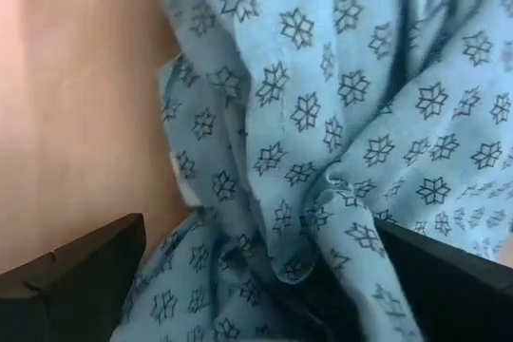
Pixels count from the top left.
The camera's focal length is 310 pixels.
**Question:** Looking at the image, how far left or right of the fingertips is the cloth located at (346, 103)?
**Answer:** Right 1.1 inches

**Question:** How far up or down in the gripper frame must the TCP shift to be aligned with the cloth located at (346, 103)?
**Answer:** Up 1.7 inches

